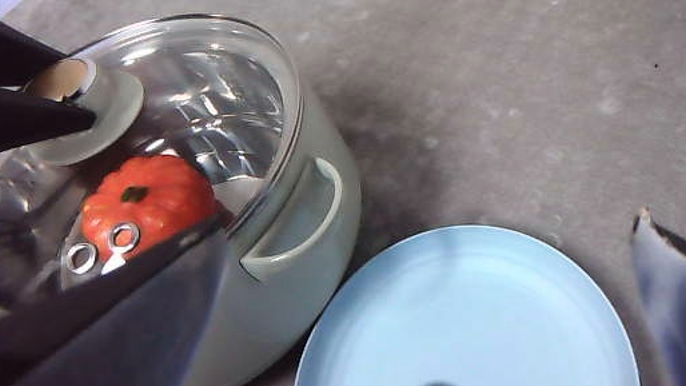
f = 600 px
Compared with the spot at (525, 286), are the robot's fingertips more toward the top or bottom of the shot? Top
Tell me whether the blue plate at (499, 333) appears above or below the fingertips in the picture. Below
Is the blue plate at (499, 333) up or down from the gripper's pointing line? Down
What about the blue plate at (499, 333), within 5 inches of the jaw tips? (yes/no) No
